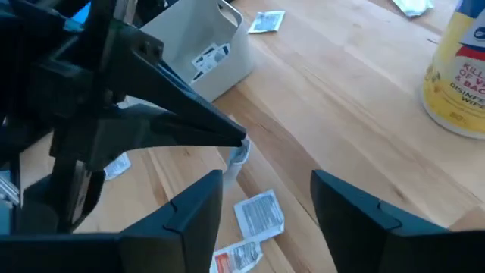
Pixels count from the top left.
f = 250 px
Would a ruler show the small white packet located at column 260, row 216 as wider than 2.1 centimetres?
Yes.
